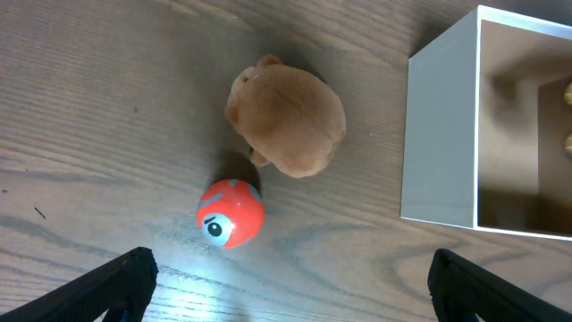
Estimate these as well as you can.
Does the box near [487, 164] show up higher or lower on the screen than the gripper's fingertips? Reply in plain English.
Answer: The box near [487, 164] is higher in the photo.
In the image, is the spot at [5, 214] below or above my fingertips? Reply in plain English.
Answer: The spot at [5, 214] appears above the fingertips in the image.
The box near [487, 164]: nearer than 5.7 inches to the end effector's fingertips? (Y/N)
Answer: N
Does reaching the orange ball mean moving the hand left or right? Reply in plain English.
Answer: I'm going with left.
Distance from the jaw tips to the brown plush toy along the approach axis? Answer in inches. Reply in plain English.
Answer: 6.0 inches in the pointing direction.
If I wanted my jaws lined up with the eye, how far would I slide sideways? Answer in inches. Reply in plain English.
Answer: Something like 2.2 inches to the left.
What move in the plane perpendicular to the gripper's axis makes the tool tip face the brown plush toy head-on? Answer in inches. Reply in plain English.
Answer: Just 0.1 inches to the left and 0.4 inches up.
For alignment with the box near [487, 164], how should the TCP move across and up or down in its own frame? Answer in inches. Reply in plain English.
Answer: In the end effector's frame, pointing the fingers straight at the box near [487, 164] calls for a shift of 9.4 inches to the right and 3.2 inches down.
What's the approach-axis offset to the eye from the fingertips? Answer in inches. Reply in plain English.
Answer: About 4.5 inches along the axis.
